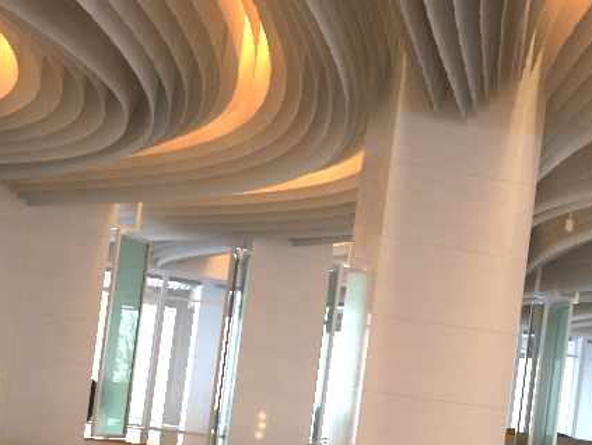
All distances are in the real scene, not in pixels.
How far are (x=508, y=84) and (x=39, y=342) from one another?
10.8m

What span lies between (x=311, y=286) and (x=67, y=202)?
3793 mm

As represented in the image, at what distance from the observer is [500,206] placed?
10.3m

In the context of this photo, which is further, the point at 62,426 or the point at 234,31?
the point at 62,426

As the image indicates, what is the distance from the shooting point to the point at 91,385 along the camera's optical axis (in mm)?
20482

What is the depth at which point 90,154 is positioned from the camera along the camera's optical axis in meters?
15.1

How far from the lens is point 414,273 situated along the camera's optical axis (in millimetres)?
10072

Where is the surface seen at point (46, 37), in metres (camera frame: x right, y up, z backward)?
(-1.84, 1.36, -10.06)

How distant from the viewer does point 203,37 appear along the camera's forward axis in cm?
1085

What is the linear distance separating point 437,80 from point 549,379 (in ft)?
40.3

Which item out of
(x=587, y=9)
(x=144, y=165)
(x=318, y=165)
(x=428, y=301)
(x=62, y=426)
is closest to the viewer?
(x=587, y=9)

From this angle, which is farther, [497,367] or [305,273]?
[305,273]

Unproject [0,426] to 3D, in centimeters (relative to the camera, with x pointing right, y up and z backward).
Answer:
(-434, -303, -1898)

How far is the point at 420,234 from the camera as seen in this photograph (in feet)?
33.2

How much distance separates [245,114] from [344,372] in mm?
3764

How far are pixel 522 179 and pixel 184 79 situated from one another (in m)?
3.00

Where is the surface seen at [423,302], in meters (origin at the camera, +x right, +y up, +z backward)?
(1.02, -0.64, -10.05)

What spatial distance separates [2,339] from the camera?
19147mm

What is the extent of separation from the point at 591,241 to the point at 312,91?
7357mm

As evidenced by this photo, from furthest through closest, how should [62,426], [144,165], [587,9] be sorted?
[62,426], [144,165], [587,9]

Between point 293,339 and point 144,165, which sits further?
point 293,339

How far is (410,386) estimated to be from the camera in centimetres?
995

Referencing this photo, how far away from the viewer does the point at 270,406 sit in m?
19.3
